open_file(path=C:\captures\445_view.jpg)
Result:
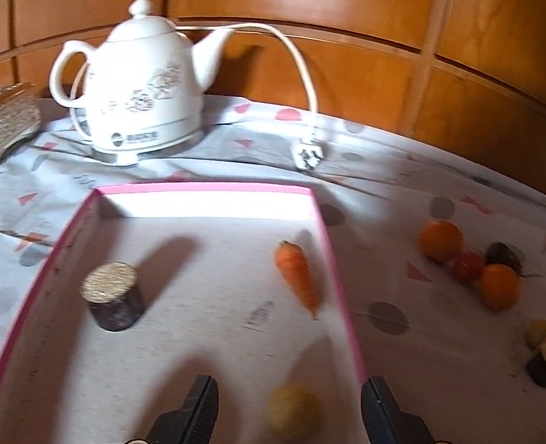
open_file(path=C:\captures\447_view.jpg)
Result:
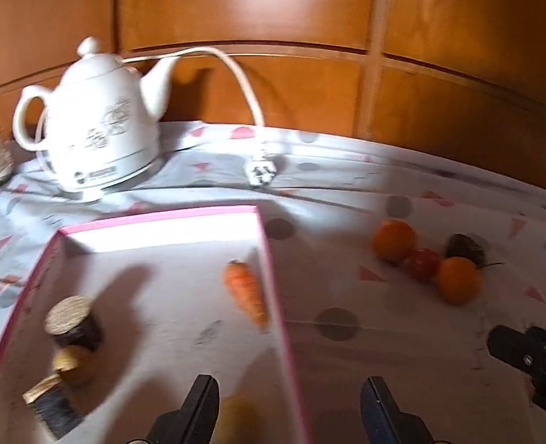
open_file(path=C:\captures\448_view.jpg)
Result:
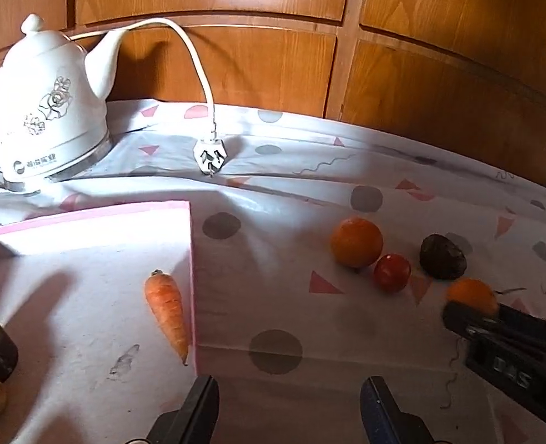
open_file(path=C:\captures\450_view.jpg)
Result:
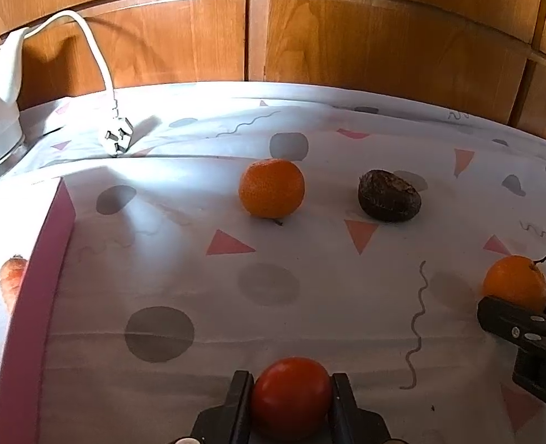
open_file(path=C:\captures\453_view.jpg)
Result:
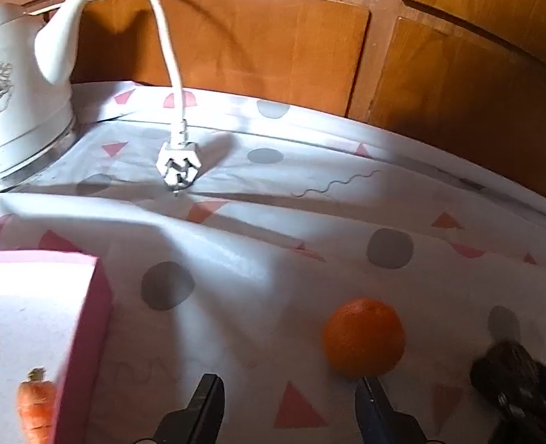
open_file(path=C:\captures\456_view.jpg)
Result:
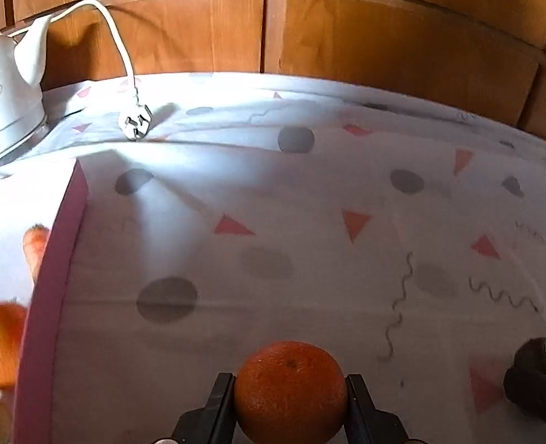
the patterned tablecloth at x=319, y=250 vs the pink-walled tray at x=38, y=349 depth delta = 9 centimeters
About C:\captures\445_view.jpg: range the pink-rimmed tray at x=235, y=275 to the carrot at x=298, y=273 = 4 centimeters
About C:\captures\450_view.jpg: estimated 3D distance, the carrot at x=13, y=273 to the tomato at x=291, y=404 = 14 centimeters
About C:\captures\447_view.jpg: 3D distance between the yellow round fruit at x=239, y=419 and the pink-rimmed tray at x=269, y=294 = 9 centimeters
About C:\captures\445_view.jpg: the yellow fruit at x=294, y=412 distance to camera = 14 centimeters
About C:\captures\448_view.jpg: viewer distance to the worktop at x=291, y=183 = 32 centimeters
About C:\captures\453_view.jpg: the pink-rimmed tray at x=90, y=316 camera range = 13 centimeters
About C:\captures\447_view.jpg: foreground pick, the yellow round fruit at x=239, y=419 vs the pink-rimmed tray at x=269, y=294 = The yellow round fruit
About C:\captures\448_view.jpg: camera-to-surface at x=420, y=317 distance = 22 centimeters
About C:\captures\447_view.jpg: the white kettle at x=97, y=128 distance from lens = 34 centimeters
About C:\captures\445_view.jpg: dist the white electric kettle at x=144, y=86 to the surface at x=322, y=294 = 29 centimeters
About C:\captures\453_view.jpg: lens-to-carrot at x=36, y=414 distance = 10 centimeters
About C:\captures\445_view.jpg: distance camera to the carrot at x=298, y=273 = 22 centimeters
